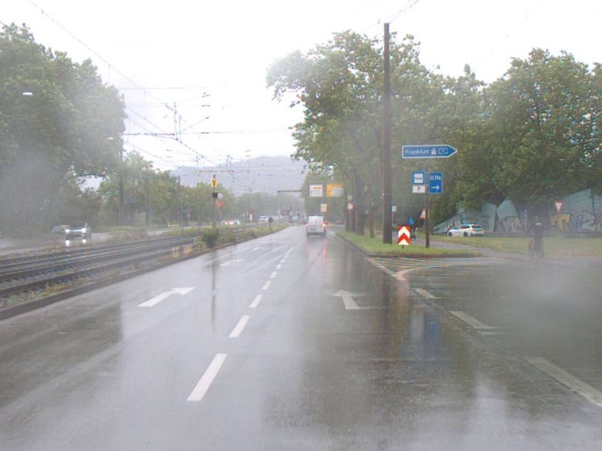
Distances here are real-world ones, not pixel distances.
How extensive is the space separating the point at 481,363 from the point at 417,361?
2.87m

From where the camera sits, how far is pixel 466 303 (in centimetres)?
4421

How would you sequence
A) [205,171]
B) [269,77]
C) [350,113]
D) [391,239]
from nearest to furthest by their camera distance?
1. [391,239]
2. [205,171]
3. [350,113]
4. [269,77]

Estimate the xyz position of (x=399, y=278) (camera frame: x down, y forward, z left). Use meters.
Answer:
(2.12, 41.28, -4.12)

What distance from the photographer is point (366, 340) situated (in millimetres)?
44686

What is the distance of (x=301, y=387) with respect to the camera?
9105mm

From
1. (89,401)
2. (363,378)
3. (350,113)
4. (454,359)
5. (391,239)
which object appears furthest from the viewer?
(350,113)

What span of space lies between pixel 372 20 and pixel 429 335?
13.8 meters

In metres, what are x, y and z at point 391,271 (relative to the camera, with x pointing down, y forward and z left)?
(1.85, 41.42, -3.84)

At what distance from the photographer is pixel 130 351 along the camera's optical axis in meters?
11.4

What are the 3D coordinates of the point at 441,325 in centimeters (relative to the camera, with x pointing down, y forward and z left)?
(436, 4465, -639)

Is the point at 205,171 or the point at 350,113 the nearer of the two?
the point at 205,171

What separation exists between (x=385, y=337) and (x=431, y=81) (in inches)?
841

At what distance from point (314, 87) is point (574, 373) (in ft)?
178

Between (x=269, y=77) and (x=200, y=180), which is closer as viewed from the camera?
(x=200, y=180)

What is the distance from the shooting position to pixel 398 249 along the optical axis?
135ft

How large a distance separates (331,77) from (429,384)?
67.7ft

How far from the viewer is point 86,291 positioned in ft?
66.5

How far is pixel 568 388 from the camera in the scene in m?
9.29

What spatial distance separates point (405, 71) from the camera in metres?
58.6

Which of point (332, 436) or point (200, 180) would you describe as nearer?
point (332, 436)

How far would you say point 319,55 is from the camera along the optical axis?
59128mm

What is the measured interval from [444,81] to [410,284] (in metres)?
18.5
